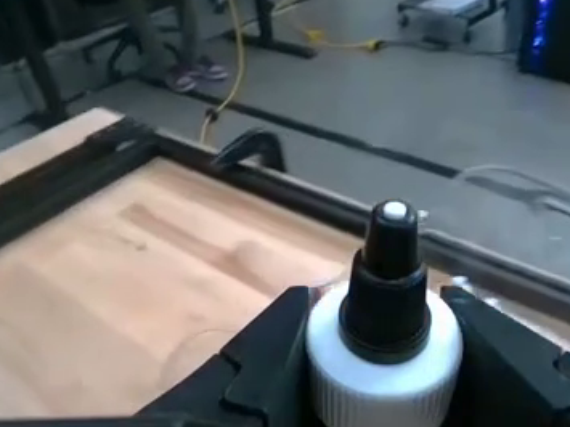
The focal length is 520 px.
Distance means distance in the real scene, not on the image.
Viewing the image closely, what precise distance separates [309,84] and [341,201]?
2282 mm

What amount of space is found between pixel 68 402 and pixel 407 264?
1.136 feet

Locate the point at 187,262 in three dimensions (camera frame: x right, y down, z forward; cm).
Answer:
(-8.3, 4.2, 45.6)

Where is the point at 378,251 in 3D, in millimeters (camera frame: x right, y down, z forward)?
(14, 6, 77)

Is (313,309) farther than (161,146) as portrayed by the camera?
No

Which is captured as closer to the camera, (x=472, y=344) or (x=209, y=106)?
(x=472, y=344)

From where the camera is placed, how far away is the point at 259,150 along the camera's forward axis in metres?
0.548

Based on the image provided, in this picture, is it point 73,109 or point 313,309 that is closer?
point 313,309

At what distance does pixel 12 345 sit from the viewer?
15.94 inches

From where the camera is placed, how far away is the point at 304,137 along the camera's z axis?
7.392 ft

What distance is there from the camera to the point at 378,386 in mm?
80

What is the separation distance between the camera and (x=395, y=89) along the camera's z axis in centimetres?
252.6

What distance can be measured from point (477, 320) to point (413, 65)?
284.2cm

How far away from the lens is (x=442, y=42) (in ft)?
9.596

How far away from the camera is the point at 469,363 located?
0.265 feet

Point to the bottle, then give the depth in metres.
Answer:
(381,349), 0.081 metres

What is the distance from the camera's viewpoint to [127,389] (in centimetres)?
36.0

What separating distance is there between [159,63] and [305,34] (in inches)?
36.48
